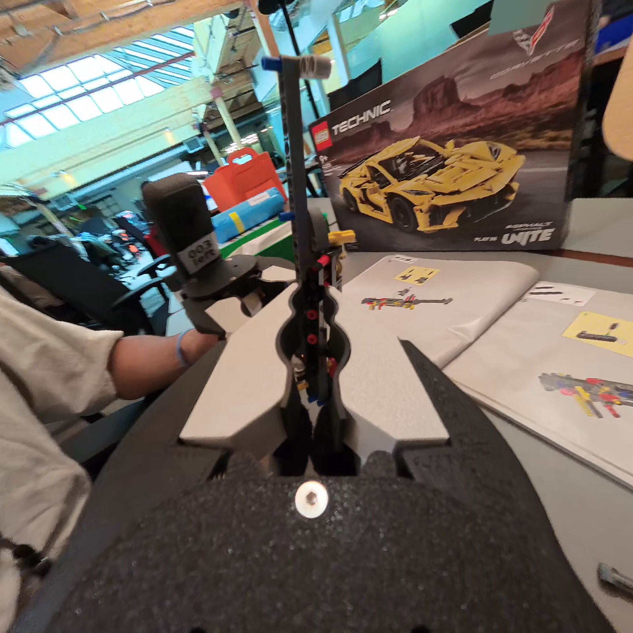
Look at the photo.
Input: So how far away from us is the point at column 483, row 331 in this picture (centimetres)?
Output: roughly 30 centimetres
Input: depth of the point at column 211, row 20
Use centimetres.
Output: roughly 468 centimetres
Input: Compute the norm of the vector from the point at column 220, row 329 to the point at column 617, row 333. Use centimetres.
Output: roughly 35 centimetres
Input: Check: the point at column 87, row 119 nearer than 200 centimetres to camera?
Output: no
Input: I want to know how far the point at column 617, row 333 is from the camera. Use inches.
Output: roughly 9 inches
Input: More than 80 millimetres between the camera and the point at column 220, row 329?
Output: yes
